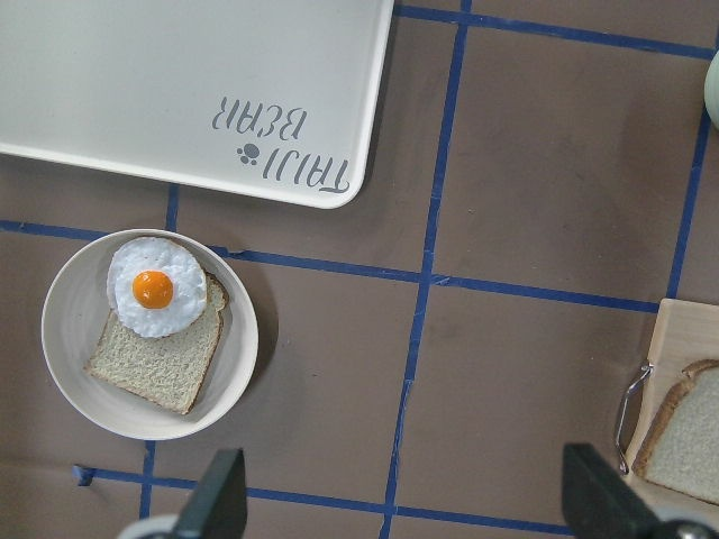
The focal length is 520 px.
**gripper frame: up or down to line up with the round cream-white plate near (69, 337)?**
down

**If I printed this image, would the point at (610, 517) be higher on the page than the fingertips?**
no

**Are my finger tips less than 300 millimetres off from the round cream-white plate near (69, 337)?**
no

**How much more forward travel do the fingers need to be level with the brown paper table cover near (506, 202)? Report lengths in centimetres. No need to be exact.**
34

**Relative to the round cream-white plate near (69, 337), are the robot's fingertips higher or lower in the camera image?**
lower

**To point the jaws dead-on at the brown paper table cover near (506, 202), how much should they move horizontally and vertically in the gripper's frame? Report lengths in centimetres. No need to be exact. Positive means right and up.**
[12, 8]

